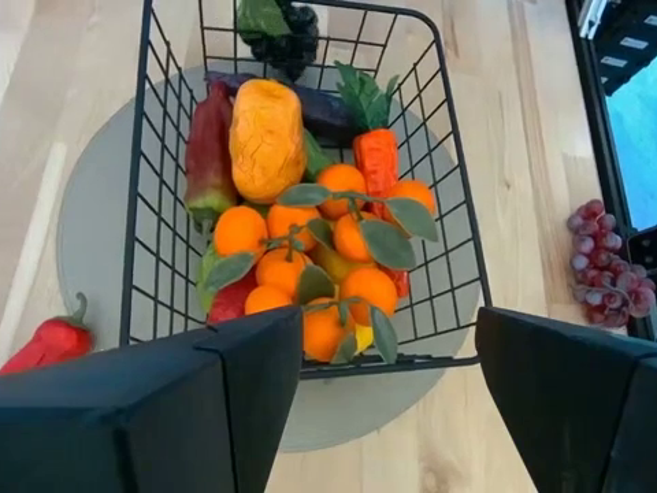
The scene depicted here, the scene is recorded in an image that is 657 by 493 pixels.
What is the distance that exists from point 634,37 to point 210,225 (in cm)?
86.4

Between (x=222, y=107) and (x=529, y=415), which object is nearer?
(x=529, y=415)

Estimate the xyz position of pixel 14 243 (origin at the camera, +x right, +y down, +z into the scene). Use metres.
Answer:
(-0.249, -0.002, 0.363)

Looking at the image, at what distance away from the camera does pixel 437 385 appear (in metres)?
0.385

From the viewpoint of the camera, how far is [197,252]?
38.3cm

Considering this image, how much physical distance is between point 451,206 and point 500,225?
2.32 inches

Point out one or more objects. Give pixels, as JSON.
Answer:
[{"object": "basket", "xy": [383, 363]}]

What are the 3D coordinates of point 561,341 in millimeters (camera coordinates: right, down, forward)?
(40, 17, 74)

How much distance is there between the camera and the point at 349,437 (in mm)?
356

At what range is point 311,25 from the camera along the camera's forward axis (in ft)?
1.269

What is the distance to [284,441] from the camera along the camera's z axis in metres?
0.346

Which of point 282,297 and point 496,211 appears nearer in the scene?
point 282,297

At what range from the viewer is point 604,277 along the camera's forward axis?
408 mm

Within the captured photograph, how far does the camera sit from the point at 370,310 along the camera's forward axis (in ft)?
0.983

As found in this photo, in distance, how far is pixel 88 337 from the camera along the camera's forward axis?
34.0 cm

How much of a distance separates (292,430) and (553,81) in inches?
20.34

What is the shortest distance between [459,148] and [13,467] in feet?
1.047
